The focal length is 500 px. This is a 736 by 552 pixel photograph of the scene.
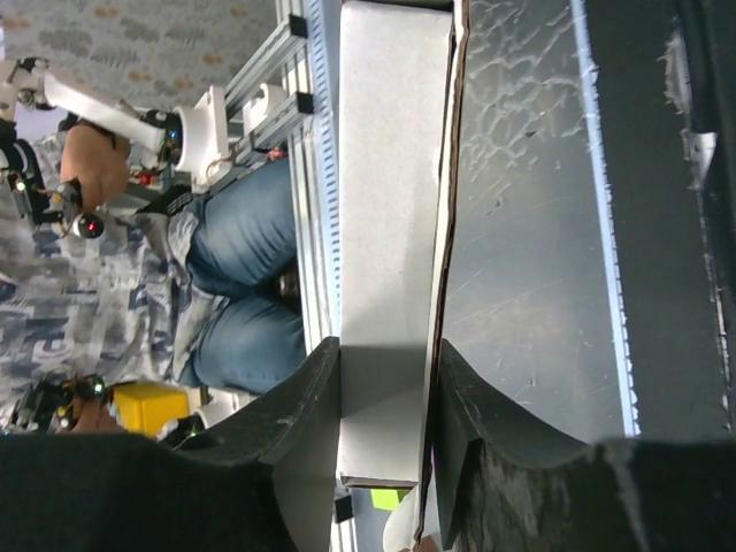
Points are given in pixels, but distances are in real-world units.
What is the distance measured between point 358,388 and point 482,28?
0.409 meters

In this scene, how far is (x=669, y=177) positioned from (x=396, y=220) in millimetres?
280

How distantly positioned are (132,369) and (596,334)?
1.037 meters

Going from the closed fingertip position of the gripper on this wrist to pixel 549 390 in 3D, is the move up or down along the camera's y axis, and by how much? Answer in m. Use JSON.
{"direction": "down", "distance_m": 0.073}

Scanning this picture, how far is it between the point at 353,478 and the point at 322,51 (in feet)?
2.058

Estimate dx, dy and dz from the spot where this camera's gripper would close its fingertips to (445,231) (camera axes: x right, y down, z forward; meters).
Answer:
(0.011, -0.030, -0.037)

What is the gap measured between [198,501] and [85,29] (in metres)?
2.209

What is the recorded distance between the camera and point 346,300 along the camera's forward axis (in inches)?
4.90

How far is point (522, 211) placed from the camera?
1.345ft

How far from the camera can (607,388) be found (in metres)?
0.355

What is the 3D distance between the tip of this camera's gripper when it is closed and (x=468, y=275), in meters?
0.327

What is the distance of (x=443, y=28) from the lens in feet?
0.331

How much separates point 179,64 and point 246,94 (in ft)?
4.527

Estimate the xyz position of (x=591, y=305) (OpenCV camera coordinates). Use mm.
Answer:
(167, 22, 363)

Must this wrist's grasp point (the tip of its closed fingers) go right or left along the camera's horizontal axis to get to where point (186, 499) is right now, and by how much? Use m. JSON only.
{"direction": "left", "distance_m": 0.021}

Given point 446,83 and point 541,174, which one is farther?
point 541,174

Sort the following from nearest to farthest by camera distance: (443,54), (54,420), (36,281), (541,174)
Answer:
(443,54)
(541,174)
(54,420)
(36,281)

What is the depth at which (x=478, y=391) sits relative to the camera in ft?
0.308

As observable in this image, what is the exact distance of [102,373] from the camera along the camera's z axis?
3.493 ft

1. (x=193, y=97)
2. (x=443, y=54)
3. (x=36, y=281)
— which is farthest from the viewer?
(x=193, y=97)

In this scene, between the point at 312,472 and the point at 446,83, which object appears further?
the point at 446,83

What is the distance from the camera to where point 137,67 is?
1.884 meters

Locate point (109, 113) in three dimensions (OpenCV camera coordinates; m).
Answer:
(-0.403, -0.254, 0.794)

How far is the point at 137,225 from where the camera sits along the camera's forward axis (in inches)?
44.34

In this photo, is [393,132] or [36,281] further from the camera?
[36,281]

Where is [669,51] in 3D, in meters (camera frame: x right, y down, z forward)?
(0.196, -0.146, 0.312)

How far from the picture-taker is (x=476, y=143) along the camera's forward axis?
44.8 centimetres
